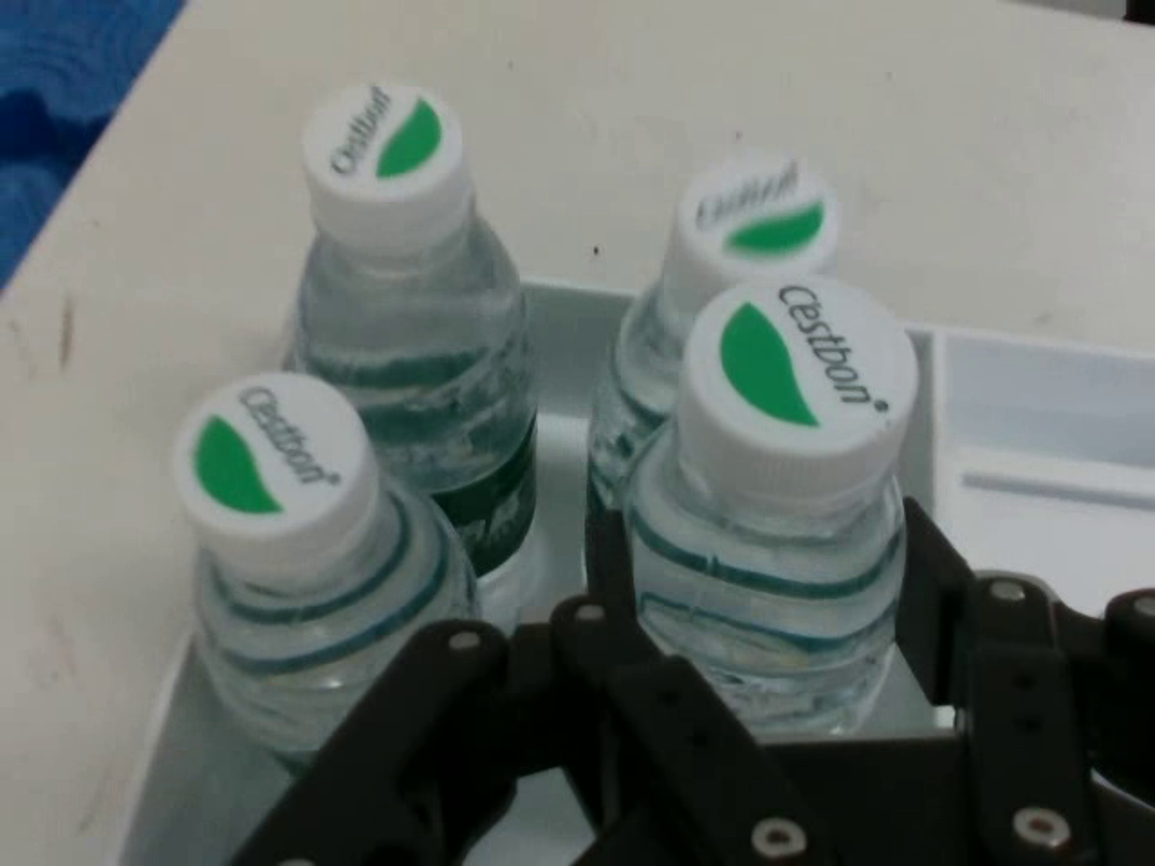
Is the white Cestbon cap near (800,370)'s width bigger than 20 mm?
yes
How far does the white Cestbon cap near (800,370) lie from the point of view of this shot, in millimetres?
156 mm
